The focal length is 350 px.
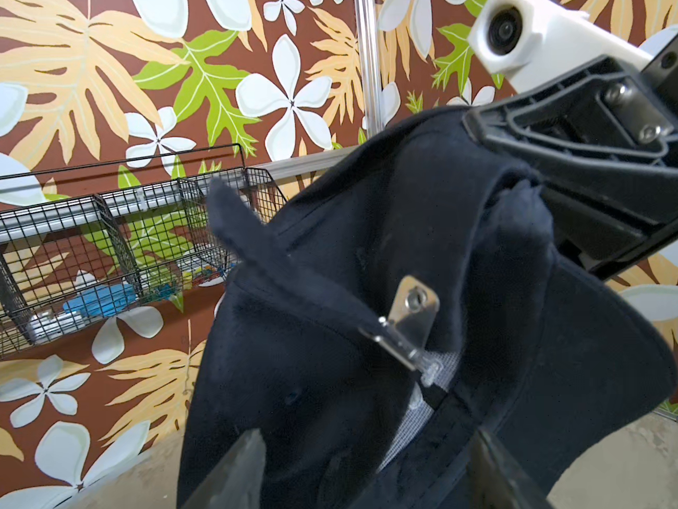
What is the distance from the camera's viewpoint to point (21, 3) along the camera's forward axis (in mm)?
456

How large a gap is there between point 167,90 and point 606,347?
64.0 cm

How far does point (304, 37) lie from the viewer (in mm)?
706

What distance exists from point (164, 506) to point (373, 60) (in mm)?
870

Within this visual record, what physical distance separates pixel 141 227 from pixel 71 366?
8.51 inches

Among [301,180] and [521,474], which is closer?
[521,474]

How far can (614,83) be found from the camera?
12.4 cm

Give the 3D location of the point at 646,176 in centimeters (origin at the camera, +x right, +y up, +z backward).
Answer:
(9.9, 2.3, -10.4)

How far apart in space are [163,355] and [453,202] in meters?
0.67

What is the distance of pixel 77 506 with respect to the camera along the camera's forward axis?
1.802ft

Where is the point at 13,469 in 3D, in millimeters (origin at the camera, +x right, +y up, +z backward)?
(-456, -284, -543)

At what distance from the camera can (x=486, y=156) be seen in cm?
9.9

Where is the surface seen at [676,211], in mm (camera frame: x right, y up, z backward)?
(116, 14, -110)

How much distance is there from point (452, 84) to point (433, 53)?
75 millimetres

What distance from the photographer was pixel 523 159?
0.346ft

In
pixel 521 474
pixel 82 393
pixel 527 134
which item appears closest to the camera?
pixel 521 474

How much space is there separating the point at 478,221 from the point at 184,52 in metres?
0.63

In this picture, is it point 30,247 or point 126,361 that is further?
point 126,361

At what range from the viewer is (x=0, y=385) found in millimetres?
517

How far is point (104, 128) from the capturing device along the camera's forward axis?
531 millimetres

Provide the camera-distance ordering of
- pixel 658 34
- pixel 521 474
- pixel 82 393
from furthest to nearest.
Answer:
pixel 82 393 → pixel 658 34 → pixel 521 474

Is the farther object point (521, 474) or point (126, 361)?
point (126, 361)

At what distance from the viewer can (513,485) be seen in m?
0.07
